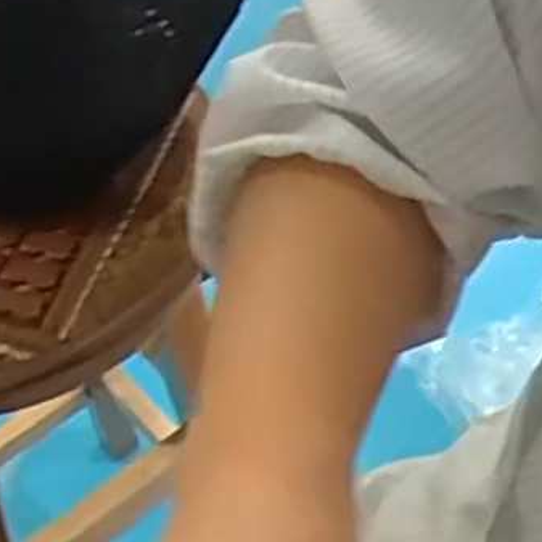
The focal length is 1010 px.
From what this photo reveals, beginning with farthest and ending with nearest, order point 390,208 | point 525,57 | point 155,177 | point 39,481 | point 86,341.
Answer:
point 39,481 > point 155,177 > point 86,341 > point 390,208 > point 525,57

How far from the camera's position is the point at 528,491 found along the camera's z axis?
0.322 m

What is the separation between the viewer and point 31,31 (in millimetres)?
483

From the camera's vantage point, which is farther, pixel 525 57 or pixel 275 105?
pixel 275 105

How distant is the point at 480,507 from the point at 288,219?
0.671 ft

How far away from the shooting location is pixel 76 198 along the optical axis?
52.9cm

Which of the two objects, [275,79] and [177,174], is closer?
[275,79]

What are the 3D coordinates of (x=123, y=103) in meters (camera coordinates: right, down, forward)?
(-0.074, -0.084, 0.506)

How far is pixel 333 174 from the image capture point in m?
0.315

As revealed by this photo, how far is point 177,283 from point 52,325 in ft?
0.214

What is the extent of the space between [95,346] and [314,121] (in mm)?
200

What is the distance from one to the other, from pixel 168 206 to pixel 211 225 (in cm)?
17.1

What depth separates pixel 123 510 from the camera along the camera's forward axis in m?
0.684

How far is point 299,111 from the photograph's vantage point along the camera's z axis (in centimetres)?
32.8

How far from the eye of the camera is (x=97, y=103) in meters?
0.502

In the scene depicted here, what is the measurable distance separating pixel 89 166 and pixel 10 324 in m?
0.095

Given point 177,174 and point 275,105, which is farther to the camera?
point 177,174

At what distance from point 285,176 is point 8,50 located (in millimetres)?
219

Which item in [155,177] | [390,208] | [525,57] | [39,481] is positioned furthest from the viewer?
[39,481]

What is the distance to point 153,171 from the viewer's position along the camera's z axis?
532 millimetres

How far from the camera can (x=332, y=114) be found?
1.050ft

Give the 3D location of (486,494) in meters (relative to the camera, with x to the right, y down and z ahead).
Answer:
(0.098, 0.102, 0.465)

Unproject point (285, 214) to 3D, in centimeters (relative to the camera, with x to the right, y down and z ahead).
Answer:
(0.4, -1.8, 32.1)
